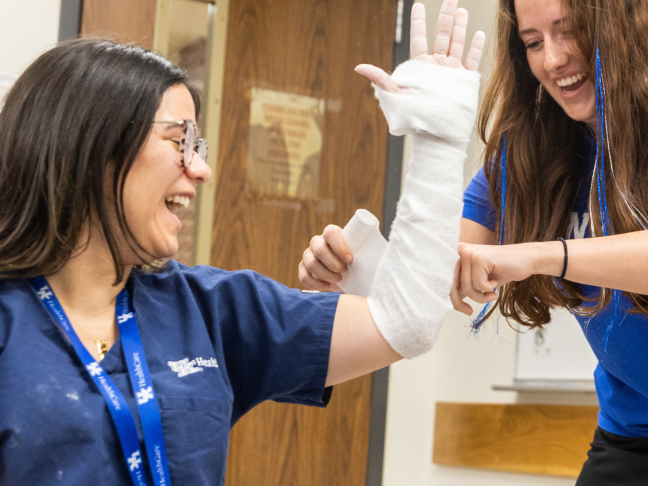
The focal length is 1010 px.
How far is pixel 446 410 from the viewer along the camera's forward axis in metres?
3.44

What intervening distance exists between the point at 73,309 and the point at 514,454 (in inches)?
80.6

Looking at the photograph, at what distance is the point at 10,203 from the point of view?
1235 mm

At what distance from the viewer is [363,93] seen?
3525 mm

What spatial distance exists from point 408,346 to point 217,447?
289 millimetres

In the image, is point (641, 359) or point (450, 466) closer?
point (641, 359)

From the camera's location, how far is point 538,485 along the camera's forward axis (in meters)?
2.93

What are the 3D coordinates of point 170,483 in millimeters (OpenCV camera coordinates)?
(-177, 280, 1183)

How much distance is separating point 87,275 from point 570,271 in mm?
622

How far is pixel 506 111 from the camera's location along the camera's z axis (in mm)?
1688

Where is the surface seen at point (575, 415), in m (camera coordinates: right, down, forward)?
(0.70, 0.48, 2.78)

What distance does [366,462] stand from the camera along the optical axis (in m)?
3.45

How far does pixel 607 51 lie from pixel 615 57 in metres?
0.01

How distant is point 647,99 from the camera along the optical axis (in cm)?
144

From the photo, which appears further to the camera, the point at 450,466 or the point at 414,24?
the point at 450,466

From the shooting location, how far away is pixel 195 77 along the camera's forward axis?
10.9 feet

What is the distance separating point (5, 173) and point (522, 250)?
67 centimetres

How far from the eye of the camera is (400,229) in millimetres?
1339

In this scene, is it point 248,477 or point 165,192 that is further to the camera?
point 248,477

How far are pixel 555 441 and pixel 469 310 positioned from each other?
1510 millimetres

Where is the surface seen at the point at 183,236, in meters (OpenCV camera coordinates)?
(-0.45, -0.02, 3.26)
